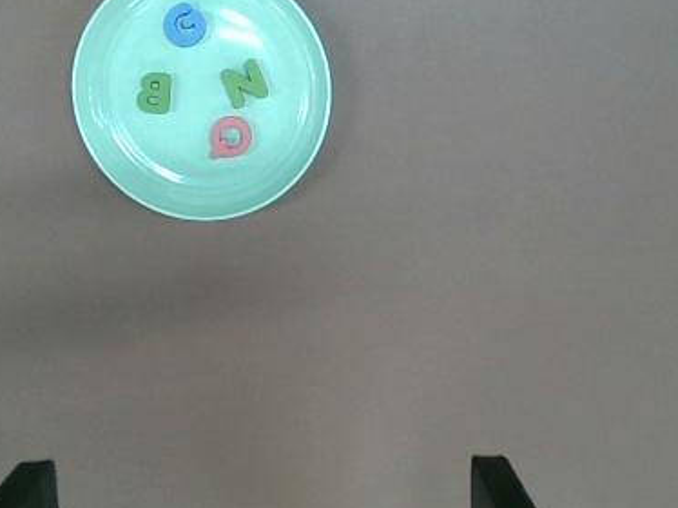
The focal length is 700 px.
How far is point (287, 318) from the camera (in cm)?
60.7
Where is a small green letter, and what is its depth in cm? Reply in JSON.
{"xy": [240, 84], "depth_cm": 55.6}
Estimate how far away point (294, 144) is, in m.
0.563
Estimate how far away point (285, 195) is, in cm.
58.2
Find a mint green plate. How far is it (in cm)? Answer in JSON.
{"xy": [200, 68], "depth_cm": 55.5}
